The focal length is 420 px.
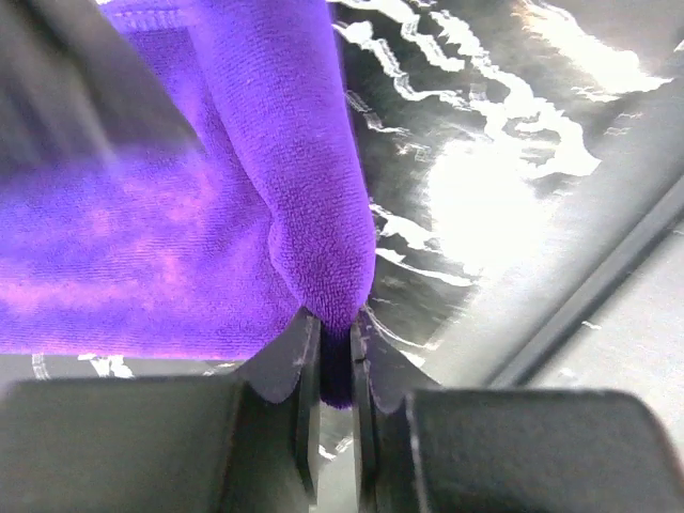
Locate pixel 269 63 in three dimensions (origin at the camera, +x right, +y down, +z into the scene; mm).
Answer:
(-23, -62, 131)

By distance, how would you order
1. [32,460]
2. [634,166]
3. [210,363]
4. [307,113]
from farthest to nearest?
[210,363] > [634,166] > [307,113] > [32,460]

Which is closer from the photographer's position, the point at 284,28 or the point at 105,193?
the point at 284,28

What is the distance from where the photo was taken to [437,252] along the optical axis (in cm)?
17.4

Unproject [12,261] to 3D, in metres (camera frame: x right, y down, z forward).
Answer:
(-0.147, 0.000, 0.183)

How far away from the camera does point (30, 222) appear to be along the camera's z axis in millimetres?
181

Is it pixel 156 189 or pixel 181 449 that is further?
pixel 156 189

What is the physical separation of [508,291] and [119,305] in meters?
0.168

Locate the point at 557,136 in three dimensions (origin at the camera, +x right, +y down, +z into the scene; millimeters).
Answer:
(83, -48, 160)

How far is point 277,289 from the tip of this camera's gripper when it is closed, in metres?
0.033

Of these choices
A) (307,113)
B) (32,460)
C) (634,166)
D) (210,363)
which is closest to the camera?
(32,460)

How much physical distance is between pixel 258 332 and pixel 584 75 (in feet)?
0.532

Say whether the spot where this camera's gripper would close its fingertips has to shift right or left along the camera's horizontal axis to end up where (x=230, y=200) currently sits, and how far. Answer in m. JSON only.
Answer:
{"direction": "left", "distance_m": 0.044}

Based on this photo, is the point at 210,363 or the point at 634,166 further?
the point at 210,363

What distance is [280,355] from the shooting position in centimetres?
9.4

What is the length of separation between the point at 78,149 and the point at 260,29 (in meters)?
0.100

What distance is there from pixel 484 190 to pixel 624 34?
2.89 inches

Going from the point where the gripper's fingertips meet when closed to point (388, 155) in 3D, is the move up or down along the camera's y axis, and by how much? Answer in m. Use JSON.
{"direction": "up", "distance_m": 0.062}

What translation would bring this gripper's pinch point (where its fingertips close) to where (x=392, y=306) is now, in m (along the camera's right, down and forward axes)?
(0.023, 0.001, 0.032)

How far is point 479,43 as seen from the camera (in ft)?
0.516

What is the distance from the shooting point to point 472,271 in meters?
0.174

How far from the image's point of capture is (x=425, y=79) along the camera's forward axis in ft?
0.532

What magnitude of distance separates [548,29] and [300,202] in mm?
116

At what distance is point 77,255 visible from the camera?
0.594ft

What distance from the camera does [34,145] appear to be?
0.176 meters

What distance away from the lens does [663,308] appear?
0.166m

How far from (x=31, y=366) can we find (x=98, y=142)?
0.402 ft
